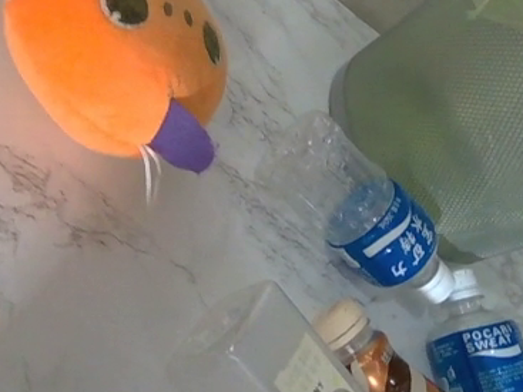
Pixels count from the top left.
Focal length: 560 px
Which direction, right or left, gets the Pocari Sweat bottle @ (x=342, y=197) over to the orange plush toy? -> left
Tell me whether the Pocari Sweat bottle needs to go down or up in the image to reach the orange plush toy. -> up
Measured from the camera, is the Pocari Sweat bottle farther or closer than the orange plush toy? -> farther
Can you confirm whether the Pocari Sweat bottle is narrower than 97 mm? -> yes
